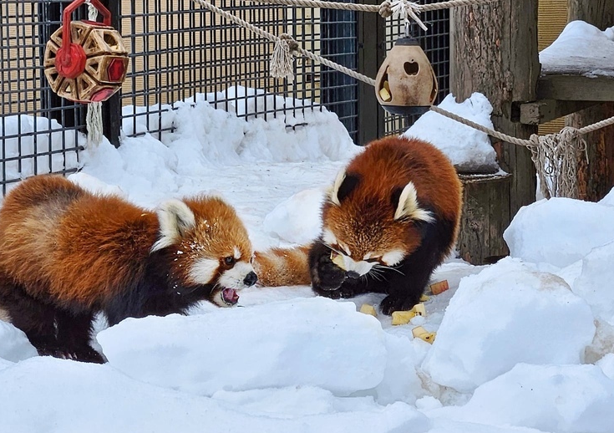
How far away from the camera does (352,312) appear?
2.52 meters

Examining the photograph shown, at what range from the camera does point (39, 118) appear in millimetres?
5605

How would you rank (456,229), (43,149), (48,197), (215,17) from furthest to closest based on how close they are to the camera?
(215,17) → (43,149) → (456,229) → (48,197)

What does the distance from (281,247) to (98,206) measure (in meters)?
1.46

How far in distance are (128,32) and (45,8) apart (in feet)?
10.6

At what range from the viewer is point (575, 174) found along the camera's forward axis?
6001 mm

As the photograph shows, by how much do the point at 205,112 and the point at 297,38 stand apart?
1.03 meters

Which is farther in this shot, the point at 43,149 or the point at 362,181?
the point at 43,149

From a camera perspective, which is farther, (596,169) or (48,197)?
(596,169)

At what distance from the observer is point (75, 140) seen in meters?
5.55

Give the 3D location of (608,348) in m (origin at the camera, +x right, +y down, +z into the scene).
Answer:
(0.83, 0.37, 2.77)

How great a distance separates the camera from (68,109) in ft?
19.1

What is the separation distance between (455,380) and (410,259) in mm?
1227

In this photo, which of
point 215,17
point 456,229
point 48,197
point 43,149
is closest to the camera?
point 48,197

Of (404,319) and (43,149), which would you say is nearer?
(404,319)

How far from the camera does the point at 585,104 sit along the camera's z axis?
214 inches

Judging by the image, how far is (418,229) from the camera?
12.0 ft

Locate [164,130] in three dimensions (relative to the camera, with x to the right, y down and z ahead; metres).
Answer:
(-0.91, -0.55, 6.32)

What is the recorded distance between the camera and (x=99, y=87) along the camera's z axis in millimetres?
3238

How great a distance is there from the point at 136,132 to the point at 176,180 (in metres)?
0.57

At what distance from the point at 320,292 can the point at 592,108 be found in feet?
8.80

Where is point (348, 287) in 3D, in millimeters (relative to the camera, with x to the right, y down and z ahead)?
(166, 285, 3963)

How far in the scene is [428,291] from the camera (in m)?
4.03
